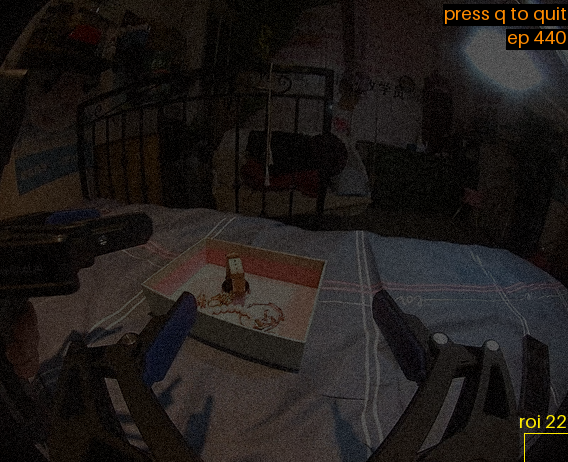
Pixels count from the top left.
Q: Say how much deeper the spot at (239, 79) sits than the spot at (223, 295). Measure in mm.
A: 1520
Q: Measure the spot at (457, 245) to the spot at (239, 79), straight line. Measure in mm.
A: 2265
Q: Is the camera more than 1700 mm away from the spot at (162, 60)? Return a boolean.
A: False
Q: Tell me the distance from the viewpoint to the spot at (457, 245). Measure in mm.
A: 430
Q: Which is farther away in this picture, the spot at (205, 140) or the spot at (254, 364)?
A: spot at (205, 140)
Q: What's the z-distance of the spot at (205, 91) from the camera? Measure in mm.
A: 1902
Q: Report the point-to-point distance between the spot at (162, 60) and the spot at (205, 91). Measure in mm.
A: 1061
